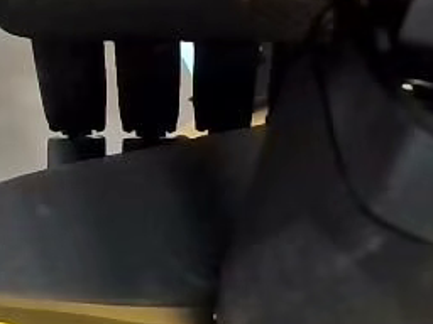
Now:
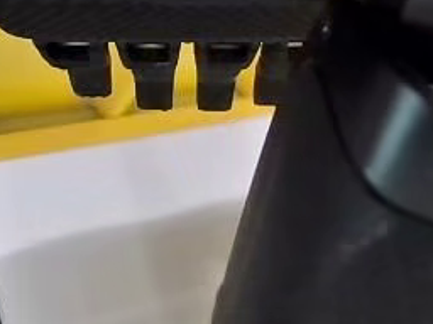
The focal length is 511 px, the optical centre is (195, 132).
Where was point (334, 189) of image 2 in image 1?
on the gripper
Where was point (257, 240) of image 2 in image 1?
on the gripper
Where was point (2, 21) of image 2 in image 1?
on the gripper
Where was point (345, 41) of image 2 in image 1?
on the gripper
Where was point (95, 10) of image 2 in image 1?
on the gripper
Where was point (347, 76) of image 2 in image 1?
on the gripper
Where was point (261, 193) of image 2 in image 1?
on the gripper
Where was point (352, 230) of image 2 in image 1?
on the gripper
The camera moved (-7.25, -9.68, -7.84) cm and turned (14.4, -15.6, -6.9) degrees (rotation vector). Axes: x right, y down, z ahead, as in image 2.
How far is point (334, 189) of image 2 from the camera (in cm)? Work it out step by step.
Match in image 1: it moves with the camera, so can't triangulate
Estimated depth ≈ 7.2 cm
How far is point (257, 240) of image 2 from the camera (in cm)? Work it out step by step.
Match in image 1: it moves with the camera, so can't triangulate
Estimated depth ≈ 8.3 cm
